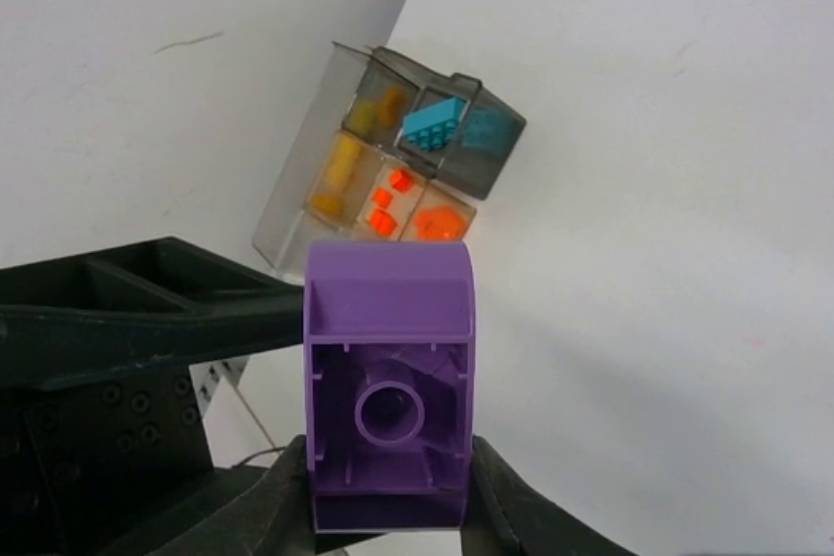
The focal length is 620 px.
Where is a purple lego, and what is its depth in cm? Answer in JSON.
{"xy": [389, 308], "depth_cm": 11.9}
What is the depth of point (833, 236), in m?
0.33
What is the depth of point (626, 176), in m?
0.43
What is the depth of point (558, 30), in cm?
49.3
